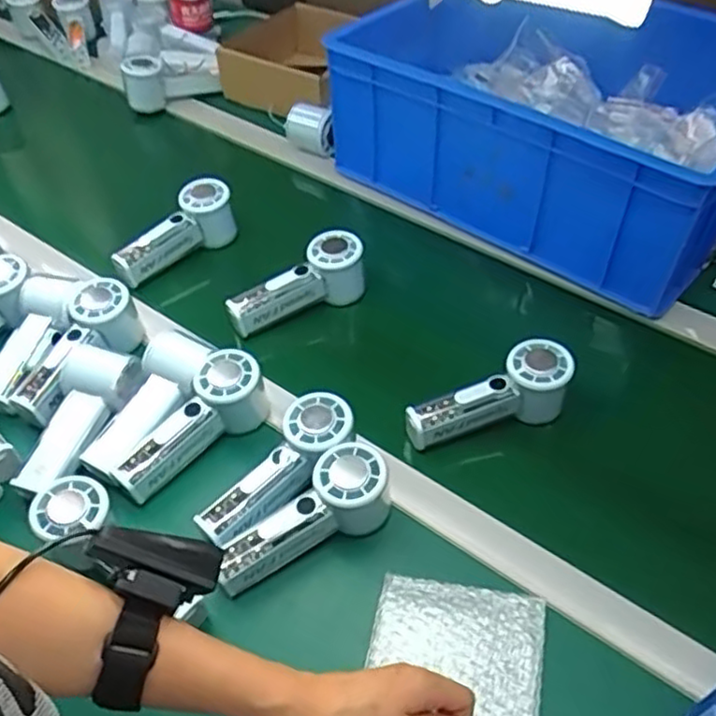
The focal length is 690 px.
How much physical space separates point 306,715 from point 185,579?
0.328 feet

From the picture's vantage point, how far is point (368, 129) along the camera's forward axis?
2.761 ft

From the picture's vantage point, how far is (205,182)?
2.643 feet

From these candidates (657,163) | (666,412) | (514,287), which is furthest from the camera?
(514,287)

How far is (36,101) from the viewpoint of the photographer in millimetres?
1795

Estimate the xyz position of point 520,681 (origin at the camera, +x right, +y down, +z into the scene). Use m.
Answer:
(0.113, 0.225, 0.456)

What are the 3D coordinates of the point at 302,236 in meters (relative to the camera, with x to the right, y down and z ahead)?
(-0.078, -0.169, 1.003)

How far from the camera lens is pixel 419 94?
765mm

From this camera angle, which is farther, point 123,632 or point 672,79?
point 672,79

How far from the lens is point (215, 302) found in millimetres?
888

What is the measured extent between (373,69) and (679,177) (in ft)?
1.126

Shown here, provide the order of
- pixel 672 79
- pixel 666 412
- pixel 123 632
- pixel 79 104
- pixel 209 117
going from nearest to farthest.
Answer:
1. pixel 123 632
2. pixel 666 412
3. pixel 672 79
4. pixel 209 117
5. pixel 79 104

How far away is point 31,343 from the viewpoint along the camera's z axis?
674 millimetres

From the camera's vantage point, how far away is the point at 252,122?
39.06 inches

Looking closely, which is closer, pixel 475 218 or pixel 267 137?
pixel 475 218

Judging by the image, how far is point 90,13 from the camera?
1178mm

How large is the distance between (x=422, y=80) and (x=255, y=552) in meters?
0.516

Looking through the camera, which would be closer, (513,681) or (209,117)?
(513,681)

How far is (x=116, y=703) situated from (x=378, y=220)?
0.673 metres

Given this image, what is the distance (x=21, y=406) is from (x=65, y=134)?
1.390 metres

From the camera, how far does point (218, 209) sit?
0.795 metres

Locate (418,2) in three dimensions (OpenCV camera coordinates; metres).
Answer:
(0.079, -0.455, 0.947)

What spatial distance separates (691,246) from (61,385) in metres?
0.616
